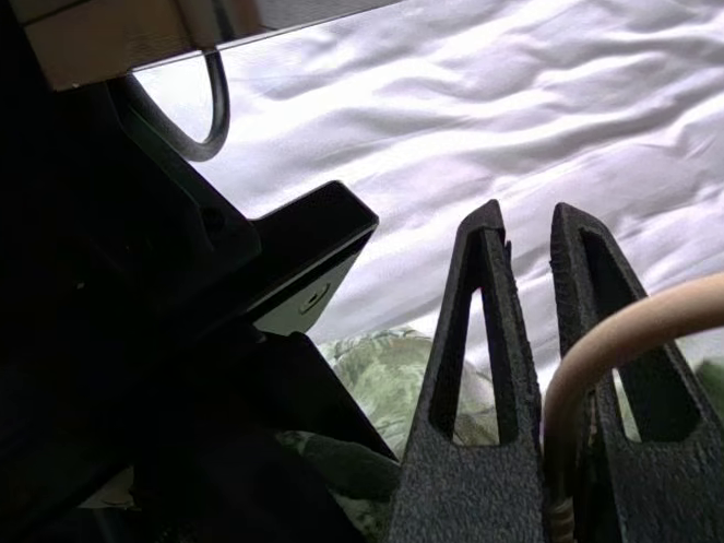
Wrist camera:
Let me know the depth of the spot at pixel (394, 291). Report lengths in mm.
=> About 488 mm.
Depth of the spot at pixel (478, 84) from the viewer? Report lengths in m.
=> I'd estimate 0.51 m.
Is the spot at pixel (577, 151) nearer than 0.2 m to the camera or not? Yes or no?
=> No.
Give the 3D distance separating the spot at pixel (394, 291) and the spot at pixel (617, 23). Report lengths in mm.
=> roughly 261 mm
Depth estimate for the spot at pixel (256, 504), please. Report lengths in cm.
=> Around 15 cm.
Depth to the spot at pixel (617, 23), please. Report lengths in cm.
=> It's about 50 cm away.
